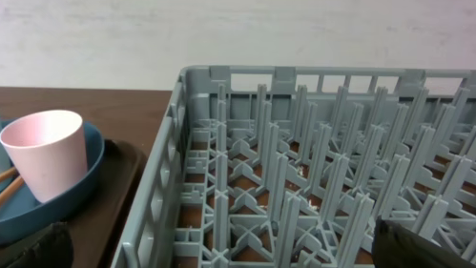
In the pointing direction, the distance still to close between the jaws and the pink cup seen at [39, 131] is 22.9 cm.
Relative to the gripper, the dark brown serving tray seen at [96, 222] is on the left.
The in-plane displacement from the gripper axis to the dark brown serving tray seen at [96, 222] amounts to 12.1 cm to the left and 13.9 cm down.
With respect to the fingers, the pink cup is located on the left.
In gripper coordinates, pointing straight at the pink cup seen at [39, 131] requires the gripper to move down.
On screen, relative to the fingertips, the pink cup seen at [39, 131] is higher.
